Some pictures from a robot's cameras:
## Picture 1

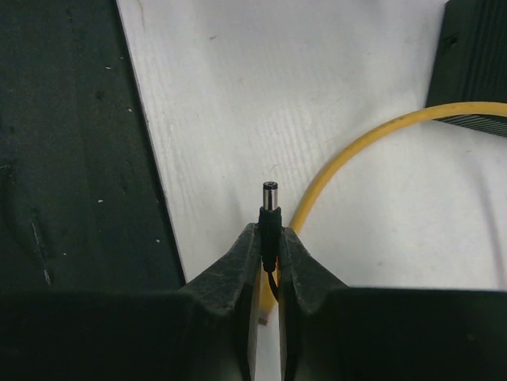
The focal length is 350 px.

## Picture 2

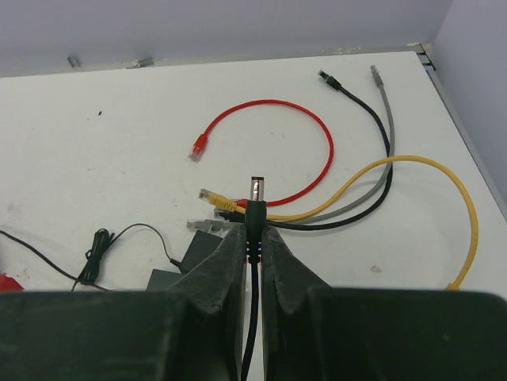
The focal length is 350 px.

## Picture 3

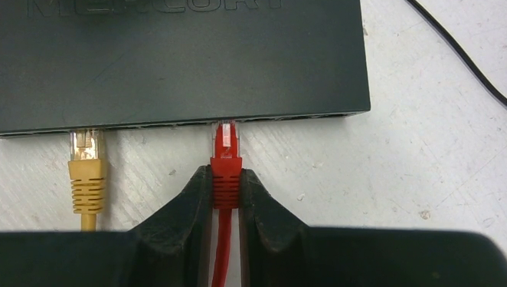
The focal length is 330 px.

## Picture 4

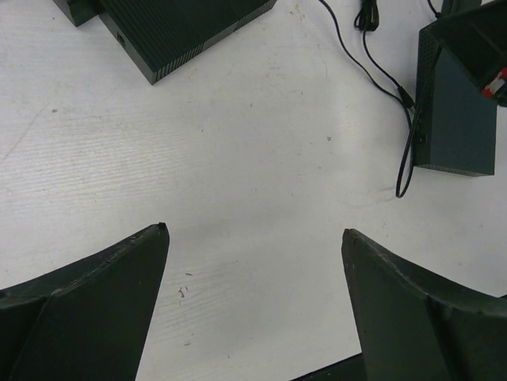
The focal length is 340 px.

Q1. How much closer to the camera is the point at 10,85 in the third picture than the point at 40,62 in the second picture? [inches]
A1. 18.9 inches

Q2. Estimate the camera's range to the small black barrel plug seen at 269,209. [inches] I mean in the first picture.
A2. around 5.1 inches

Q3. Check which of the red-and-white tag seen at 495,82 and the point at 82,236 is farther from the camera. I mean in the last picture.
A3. the point at 82,236

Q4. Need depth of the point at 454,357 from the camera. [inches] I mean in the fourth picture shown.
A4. around 2.3 inches

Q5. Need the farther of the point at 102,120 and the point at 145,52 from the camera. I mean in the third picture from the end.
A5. the point at 145,52

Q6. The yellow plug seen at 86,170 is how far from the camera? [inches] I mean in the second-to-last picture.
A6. around 5.1 inches

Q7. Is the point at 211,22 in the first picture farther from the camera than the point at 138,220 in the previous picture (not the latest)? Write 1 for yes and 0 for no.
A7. 1

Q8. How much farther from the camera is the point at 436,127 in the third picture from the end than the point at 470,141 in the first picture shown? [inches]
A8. 12.1 inches

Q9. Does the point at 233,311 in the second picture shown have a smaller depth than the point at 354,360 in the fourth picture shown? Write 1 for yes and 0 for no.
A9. 1

